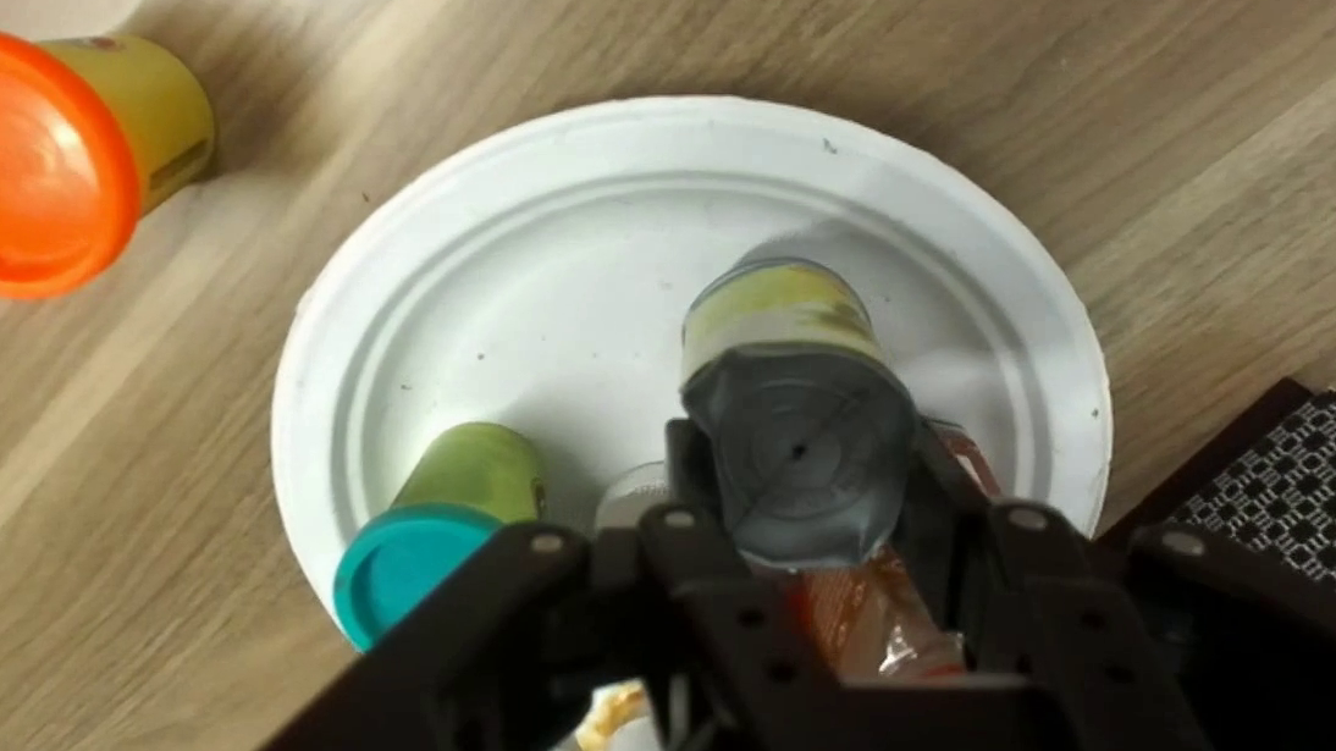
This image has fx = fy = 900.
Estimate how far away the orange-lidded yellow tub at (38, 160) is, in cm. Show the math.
Real span ≈ 4.9 cm
Edge pixels: (34, 42), (34, 298)
Span in the image = 298 − 42 = 256 px
Distance = focal length × real span / span in the image = 900 × 4.9 / 256 = 17.2 cm
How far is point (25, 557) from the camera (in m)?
0.28
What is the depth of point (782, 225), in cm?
21.6
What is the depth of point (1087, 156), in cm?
21.3
